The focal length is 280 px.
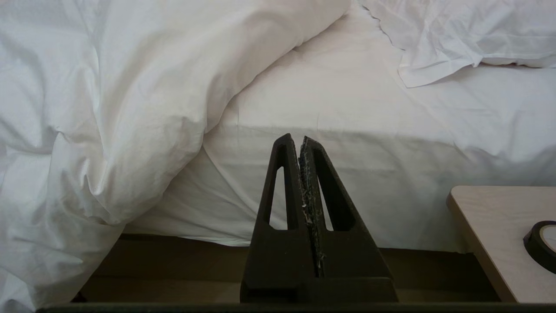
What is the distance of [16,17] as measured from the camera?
1.570 ft

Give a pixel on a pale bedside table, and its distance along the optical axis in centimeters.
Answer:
(499,230), 32.1 centimeters

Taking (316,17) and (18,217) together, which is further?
(316,17)

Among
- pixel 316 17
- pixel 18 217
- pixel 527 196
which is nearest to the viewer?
pixel 18 217

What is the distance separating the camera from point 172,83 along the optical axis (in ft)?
1.140

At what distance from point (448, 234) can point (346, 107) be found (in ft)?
0.849

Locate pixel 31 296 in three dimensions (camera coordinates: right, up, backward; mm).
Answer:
(-290, -161, -329)

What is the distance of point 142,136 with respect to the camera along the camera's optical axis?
1.072ft

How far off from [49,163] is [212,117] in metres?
0.187

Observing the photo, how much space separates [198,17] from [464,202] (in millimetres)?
424

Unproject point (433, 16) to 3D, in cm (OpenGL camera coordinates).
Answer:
(25.0, 23.1, -45.8)

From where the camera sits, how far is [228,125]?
40.0 cm

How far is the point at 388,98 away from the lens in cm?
40.3

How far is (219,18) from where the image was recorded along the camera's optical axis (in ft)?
1.261

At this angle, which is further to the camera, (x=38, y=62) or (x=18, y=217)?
(x=38, y=62)

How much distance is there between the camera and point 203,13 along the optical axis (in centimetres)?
38.9

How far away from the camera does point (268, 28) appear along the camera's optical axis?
1.350 ft

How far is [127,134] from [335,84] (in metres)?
0.300
